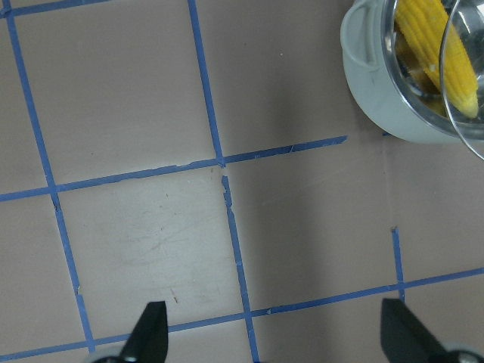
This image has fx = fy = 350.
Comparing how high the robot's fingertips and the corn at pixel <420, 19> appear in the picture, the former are lower.
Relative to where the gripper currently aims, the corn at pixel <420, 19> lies 18.5 centimetres right and 21.5 centimetres up.
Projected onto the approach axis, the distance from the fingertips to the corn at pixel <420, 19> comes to 26.3 centimetres.
